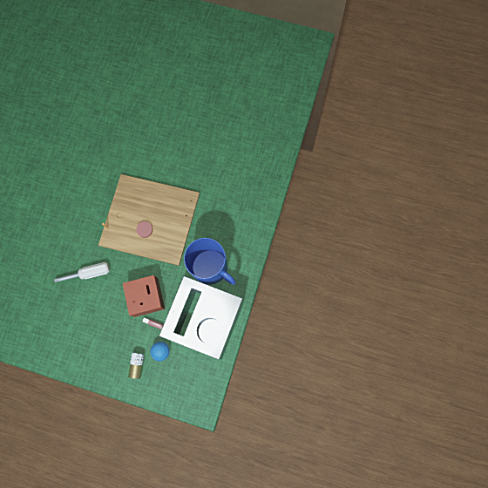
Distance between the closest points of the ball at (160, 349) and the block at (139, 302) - 6.5 centimeters
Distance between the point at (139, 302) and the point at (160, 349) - 10.5 centimeters
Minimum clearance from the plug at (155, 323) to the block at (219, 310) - 1.5 centimeters
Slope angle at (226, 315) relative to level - 0°
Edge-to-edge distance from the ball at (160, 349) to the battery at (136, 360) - 1.6 centimeters
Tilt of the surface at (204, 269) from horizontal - 0°
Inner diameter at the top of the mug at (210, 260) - 8.0 centimeters
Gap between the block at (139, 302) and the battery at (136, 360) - 7.5 centimeters
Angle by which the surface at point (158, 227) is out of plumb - 90°
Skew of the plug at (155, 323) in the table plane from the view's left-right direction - 21°
